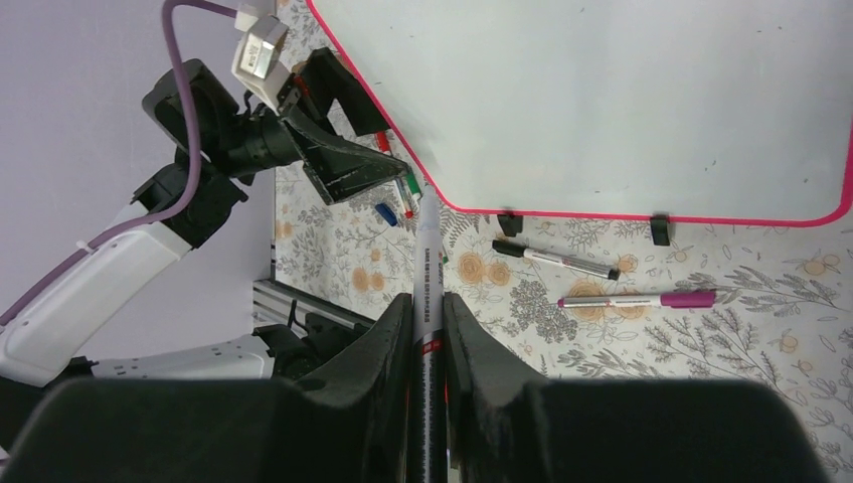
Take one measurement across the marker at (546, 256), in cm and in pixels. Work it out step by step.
Real size ≈ 14.0 cm
Opposite edges: (492, 244), (618, 274)
Apparent size = √((618 − 492)² + (274 − 244)²) = 130 px
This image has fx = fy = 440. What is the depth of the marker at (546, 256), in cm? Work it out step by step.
Depth = focal length × real size / apparent size = 440 × 14.0 / 130 = 47.4 cm
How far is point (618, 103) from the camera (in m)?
0.297
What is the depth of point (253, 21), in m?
0.359
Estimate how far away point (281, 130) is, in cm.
42.1
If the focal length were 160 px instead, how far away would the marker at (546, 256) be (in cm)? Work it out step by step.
Depth = focal length × real size / apparent size = 160 × 14.0 / 130 = 17.2 cm
